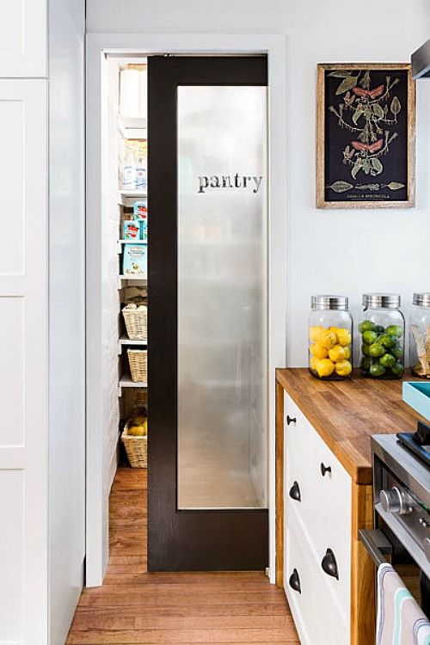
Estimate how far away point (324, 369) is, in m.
2.496
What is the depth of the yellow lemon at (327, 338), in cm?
250.6
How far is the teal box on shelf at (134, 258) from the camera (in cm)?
448.0
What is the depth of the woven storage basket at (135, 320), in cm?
443.4
